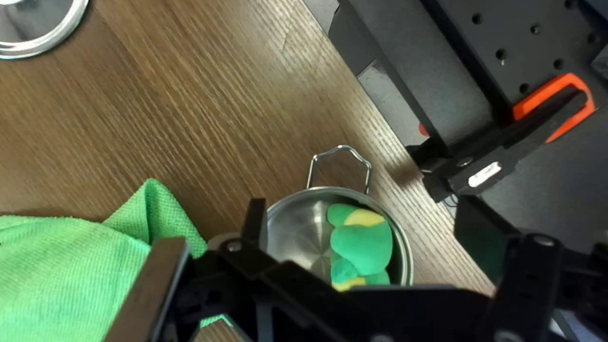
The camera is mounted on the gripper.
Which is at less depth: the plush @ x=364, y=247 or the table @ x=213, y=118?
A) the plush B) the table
A)
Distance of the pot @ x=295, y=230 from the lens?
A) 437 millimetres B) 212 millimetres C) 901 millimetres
B)
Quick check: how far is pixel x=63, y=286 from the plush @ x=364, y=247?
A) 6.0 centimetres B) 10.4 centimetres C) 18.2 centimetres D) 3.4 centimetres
C)
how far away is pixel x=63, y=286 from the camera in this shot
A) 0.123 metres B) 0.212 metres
B)
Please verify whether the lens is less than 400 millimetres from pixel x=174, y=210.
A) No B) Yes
B)
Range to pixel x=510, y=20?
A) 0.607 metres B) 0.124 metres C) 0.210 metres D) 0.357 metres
C)
